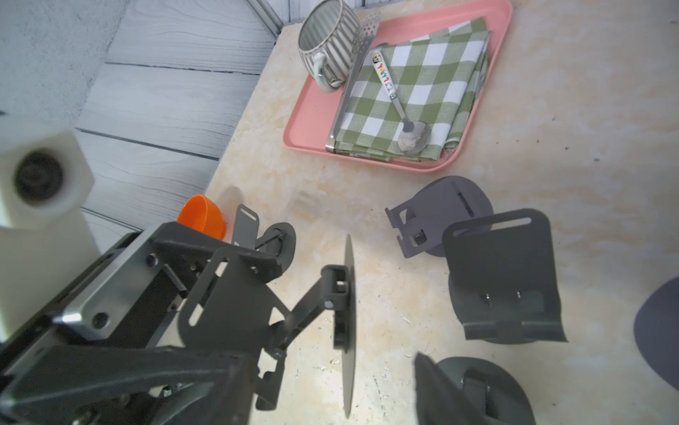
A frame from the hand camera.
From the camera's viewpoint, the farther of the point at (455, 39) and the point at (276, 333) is the point at (455, 39).
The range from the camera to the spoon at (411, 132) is 29.0 cm.
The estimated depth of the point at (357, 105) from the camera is 34.7 cm.
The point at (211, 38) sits 52.7 cm from the camera.
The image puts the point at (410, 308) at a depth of 25.6 cm.
